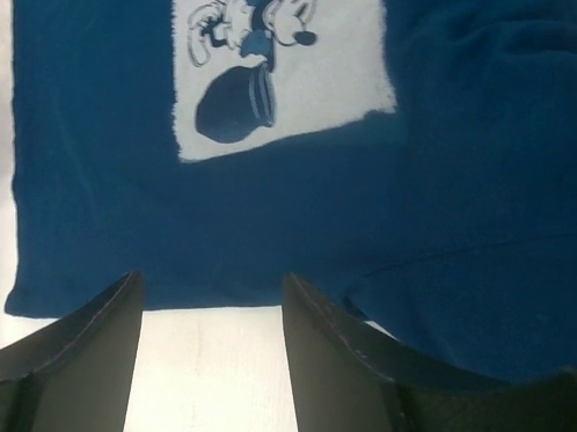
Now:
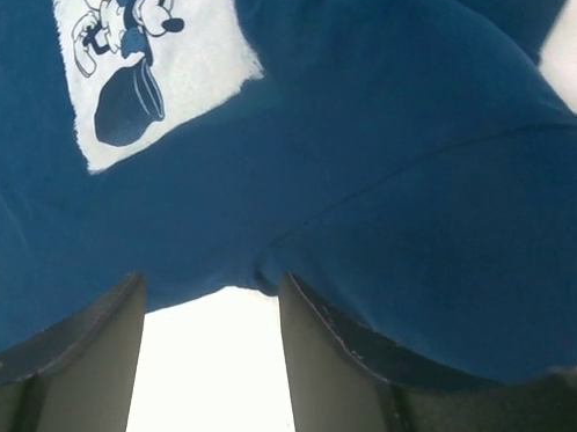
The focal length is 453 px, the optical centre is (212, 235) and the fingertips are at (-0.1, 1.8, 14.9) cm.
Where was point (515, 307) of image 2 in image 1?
out of view
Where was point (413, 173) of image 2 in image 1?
[542, 245]
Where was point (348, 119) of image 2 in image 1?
[478, 176]
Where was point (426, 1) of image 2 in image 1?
out of view
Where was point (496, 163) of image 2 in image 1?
out of view
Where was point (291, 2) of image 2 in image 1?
[446, 49]
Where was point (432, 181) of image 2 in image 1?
[564, 258]
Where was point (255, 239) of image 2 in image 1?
[350, 265]
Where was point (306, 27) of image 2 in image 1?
[456, 77]
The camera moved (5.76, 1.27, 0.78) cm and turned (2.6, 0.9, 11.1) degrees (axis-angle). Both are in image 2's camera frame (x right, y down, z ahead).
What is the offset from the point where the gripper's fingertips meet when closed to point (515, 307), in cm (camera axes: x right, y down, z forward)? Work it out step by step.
Same point in image 1: out of view, so can't triangulate
Estimated depth ≈ 17.0 cm
Right of the camera = (x − centre x) × depth ÷ focal length = (515 − 212) × 17.0 ÷ 453 = 11.4 cm
Down from the camera = (y − centre y) × depth ÷ focal length = (307 − 235) × 17.0 ÷ 453 = 2.7 cm
Offset = (right, down, depth) − fingertips = (11.4, 2.7, 17.0) − (-0.1, 1.8, 14.9) = (11.5, 0.9, 2.1) cm
Between the fingers? no
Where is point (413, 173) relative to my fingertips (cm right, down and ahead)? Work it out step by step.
Same point in image 1: (542, 245)
Lens distortion: small
With the camera's turn undone = (542, 245) rotated by (-2.6, -0.9, -11.1) degrees = (529, 203)
Shift in x = 529 − 413 = 116 px
Pixels from centre = 529 − 212 = 317 px
Depth = (focal length × move right − pixels from centre × move ahead) ÷ shift = (453 × 5.76 − 317 × 0.78) ÷ 116 = (2609.28 − 247.26) ÷ 116 = 2362.02 ÷ 116 = 20.4 cm
Right of the camera = (x − centre x) × depth ÷ focal length = (413 − 212) × 20.4 ÷ 453 = 9.1 cm
Down from the camera = (y − centre y) × depth ÷ focal length = (173 − 235) × 20.4 ÷ 453 = -2.8 cm
Offset = (right, down, depth) − fingertips = (9.1, -2.8, 20.4) − (-0.1, 1.8, 14.9) = (9.2, -4.6, 5.5) cm
Between the fingers? no
